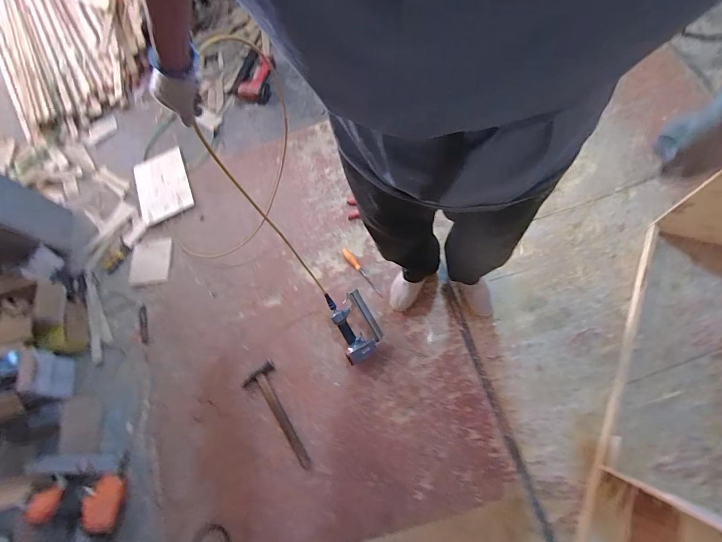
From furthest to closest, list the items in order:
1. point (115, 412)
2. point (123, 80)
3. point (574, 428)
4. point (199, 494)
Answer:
1. point (123, 80)
2. point (115, 412)
3. point (199, 494)
4. point (574, 428)

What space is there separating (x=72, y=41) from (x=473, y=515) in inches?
119.48

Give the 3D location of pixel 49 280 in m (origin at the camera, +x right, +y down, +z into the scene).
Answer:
(-1.254, 0.037, 1.402)

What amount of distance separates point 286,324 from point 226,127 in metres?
1.018

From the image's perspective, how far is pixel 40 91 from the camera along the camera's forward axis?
6.536ft

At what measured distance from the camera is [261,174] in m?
1.554

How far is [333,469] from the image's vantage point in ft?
3.759

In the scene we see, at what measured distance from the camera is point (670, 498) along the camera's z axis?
78.5cm

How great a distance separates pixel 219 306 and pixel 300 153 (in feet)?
2.471

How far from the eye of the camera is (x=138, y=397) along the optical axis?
1352 millimetres

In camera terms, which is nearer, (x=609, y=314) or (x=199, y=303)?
(x=609, y=314)

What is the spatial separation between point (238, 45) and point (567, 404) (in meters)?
2.151

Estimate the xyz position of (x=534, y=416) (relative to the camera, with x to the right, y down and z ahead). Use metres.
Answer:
(0.543, 0.453, 1.086)

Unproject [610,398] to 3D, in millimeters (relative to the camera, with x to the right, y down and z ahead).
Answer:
(752, 385, 1051)

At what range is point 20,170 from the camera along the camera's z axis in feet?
5.866

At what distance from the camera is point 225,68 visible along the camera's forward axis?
1804 millimetres

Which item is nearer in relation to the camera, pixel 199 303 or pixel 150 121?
pixel 199 303

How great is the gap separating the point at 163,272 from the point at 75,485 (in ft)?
2.573

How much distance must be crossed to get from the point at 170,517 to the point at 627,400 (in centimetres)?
153.5

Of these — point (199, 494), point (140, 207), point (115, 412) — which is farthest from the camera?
point (140, 207)

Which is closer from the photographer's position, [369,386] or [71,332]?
[369,386]

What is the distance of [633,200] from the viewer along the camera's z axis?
3.997ft

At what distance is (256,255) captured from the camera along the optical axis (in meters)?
1.420
